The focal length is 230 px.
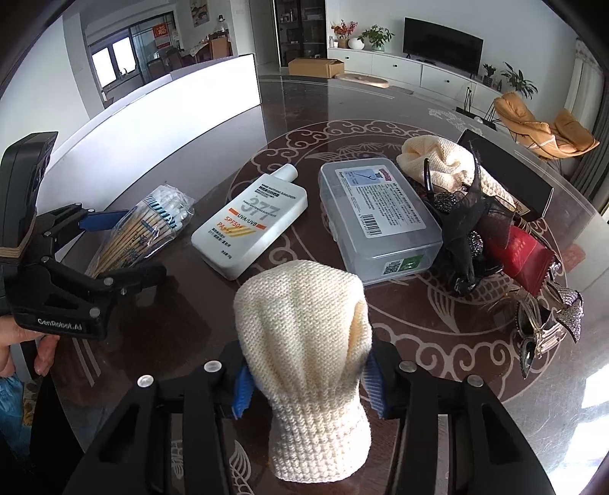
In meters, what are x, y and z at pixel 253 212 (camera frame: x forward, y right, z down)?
(0.162, -0.039, -0.036)

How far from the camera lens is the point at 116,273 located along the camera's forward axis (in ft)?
0.376

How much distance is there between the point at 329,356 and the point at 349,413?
0.026 metres

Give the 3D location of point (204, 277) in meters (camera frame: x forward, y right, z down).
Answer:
(0.152, -0.073, 0.011)

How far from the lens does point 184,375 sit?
11.5cm

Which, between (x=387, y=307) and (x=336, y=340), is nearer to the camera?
(x=336, y=340)

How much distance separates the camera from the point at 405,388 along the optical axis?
0.220 feet

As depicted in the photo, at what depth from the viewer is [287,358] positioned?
80 millimetres

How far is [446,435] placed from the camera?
0.087 meters

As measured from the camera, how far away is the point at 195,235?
5.86 inches

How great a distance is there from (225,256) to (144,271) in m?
0.063

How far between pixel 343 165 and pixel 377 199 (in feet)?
0.139

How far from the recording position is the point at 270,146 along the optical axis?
24.3 centimetres

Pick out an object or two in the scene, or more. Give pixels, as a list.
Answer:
- window (113, 61)

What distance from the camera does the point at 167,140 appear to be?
0.803 ft

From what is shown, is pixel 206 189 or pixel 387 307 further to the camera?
pixel 206 189

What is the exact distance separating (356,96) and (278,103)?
143mm

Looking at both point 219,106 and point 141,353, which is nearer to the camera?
point 141,353
